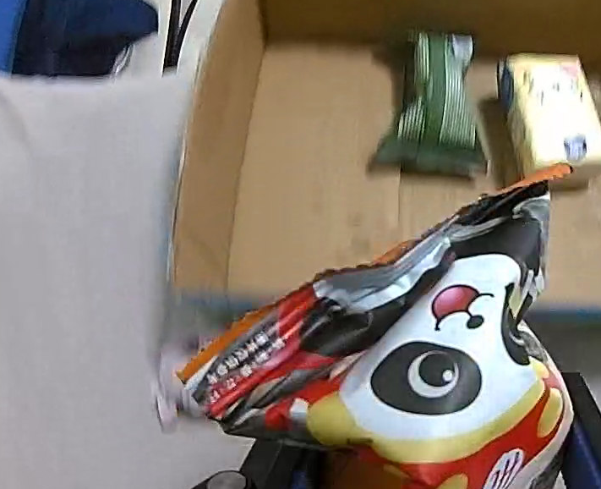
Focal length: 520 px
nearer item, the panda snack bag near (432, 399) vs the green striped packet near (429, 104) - The panda snack bag.
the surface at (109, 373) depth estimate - 35.0 centimeters.
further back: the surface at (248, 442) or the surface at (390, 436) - The surface at (248, 442).
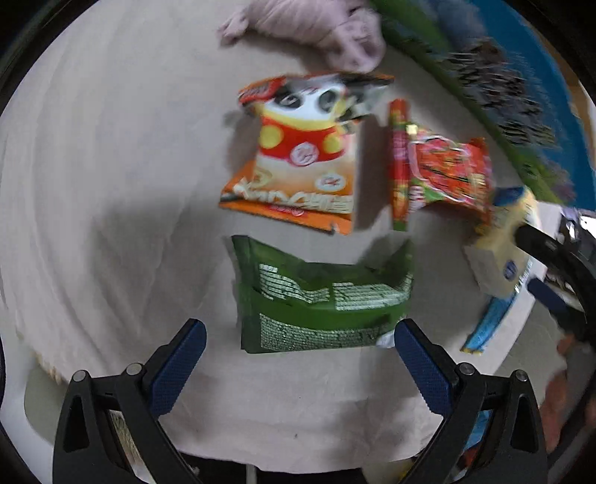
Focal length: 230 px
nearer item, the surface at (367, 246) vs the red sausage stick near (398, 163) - The red sausage stick near (398, 163).
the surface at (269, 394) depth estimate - 13.6 centimeters.
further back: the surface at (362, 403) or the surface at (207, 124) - The surface at (362, 403).
